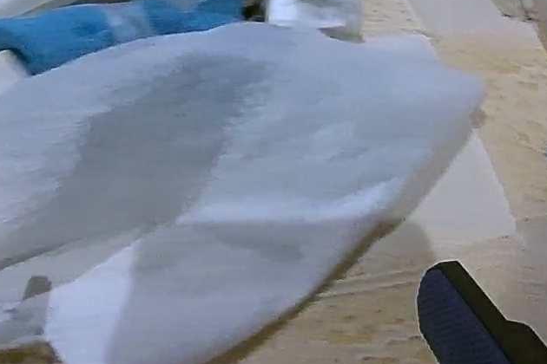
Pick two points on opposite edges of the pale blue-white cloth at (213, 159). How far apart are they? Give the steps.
True size ~ 9.1 cm
Edges: (137, 41), (305, 300)
Size in the image = sqrt((305 - 137)**2 + (300 - 41)**2) = 309 px
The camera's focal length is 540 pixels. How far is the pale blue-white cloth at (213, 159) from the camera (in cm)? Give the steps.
Depth = focal length * true size / size in the image = 540 * 9.1 / 309 = 15.9 cm
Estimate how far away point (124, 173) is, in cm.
15.4
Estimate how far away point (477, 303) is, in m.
0.085
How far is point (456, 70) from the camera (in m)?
0.210
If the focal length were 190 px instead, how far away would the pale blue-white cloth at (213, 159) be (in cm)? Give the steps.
Depth = focal length * true size / size in the image = 190 * 9.1 / 309 = 5.6 cm
